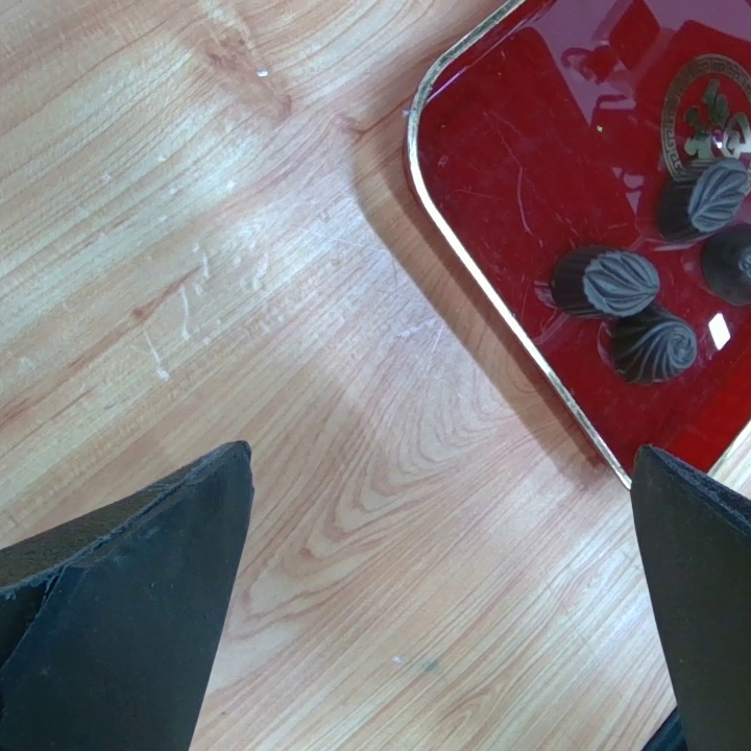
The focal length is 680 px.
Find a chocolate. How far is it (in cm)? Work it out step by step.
Location: (655, 347)
Opposite edges: (614, 363), (691, 328)
Size in the image = √((691 - 614)² + (363 - 328)²) = 85 px
Actual size ≈ 2.8 cm
Distance = focal length × actual size / size in the image = 680 × 2.8 / 85 = 22.4 cm
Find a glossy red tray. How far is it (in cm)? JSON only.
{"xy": [548, 123], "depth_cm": 21.5}
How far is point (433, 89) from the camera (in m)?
0.195
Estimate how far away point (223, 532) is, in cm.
13.0
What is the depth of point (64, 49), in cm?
15.6
